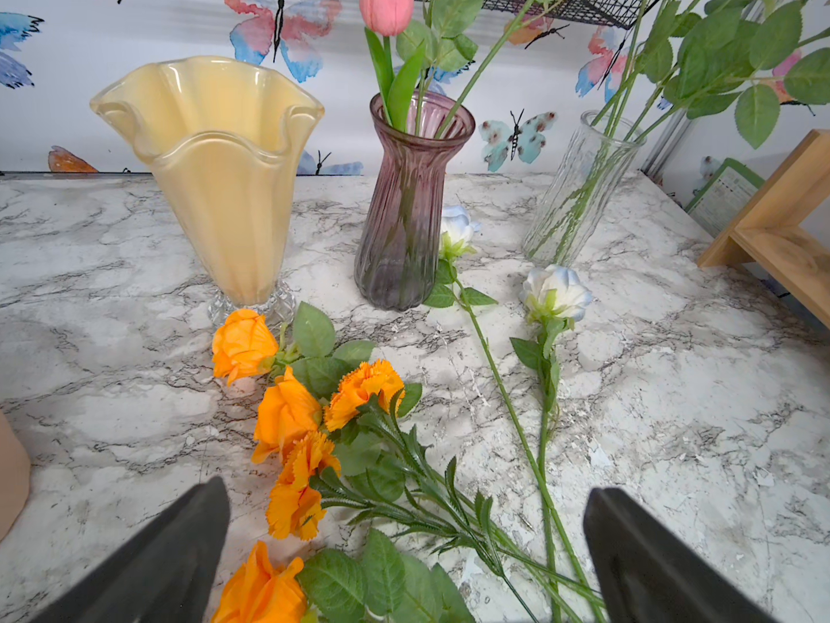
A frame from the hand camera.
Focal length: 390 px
After rotating the photo 90 degrees clockwise, is the creamy yellow vase at (213, 118) higher or lower than the purple vase at (397, 253)?
(A) higher (B) lower
(A) higher
After mirroring the image left-to-right, would the purple vase at (397, 253) sit to the right or left of the creamy yellow vase at (213, 118)?
(A) left (B) right
(A) left
